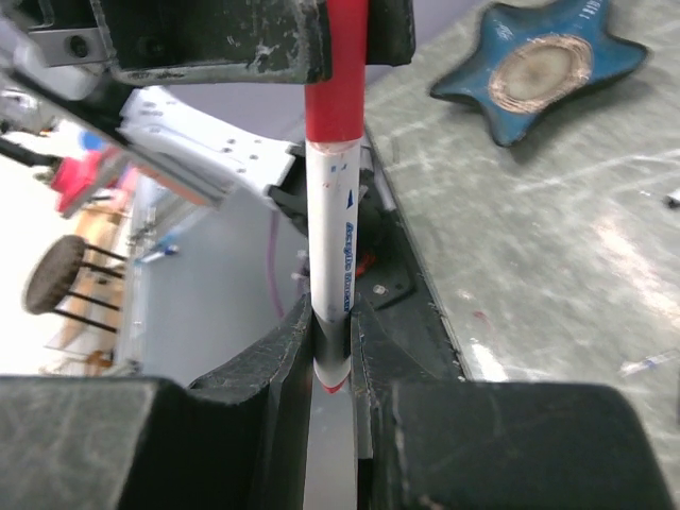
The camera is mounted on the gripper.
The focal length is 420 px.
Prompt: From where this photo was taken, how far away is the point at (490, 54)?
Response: About 49.8 centimeters

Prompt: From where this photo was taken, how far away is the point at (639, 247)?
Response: About 34.2 centimeters

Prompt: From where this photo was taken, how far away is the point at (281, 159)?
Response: About 40.6 centimeters

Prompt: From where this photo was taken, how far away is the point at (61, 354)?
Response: About 188.5 centimeters

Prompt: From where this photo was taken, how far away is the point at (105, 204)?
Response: About 224.7 centimeters

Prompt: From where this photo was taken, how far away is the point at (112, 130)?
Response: About 43.8 centimeters

